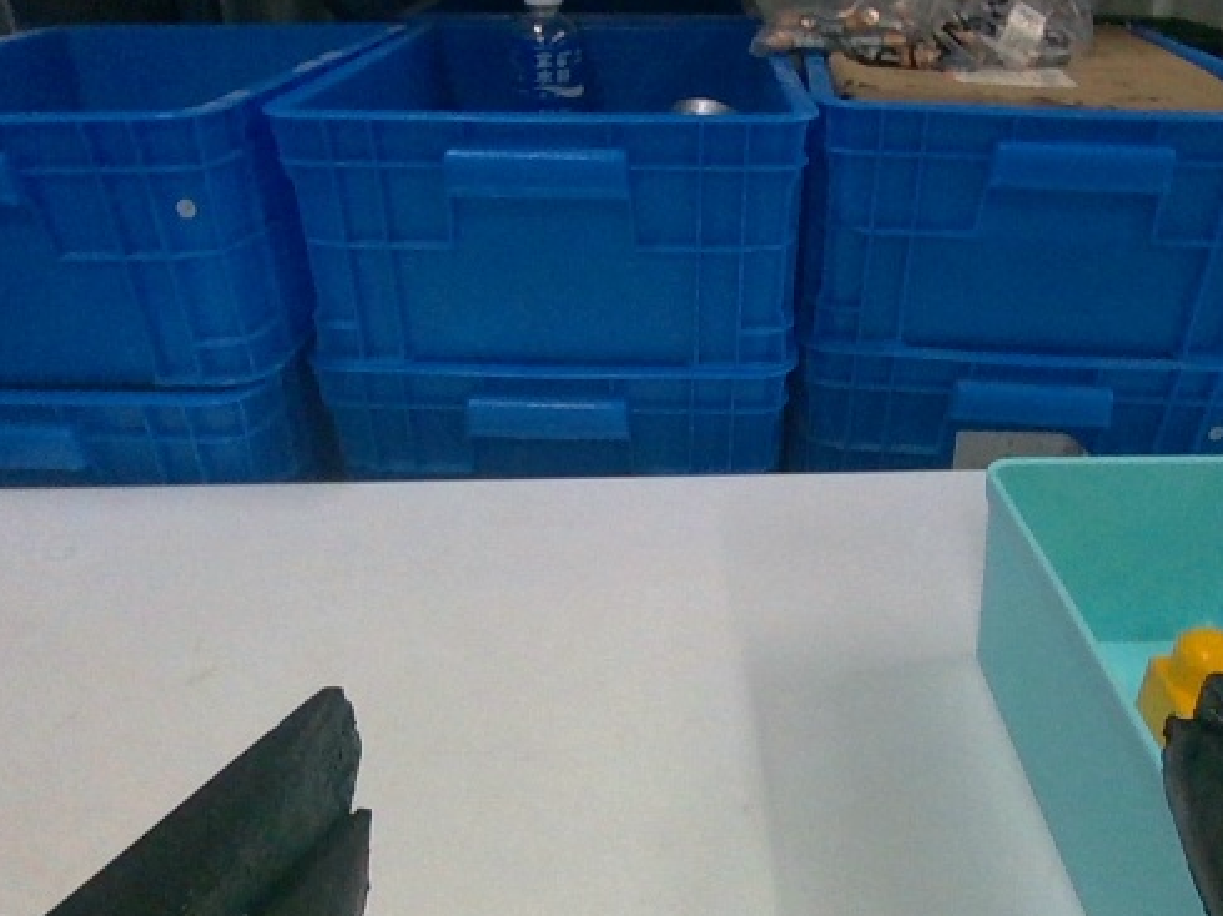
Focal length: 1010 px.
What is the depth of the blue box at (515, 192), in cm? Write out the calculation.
Physical size ≈ 29.1 cm
Opposite edges: (297, 190), (796, 195)
Size in pixels = √((796 − 297)² + (195 − 190)²) = 499 px
Distance from the camera = focal length × physical size ÷ size in pixels = 1010 × 29.1 ÷ 499 = 58.9 cm
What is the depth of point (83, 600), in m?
0.518
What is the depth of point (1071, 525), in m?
0.456
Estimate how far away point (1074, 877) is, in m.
0.367
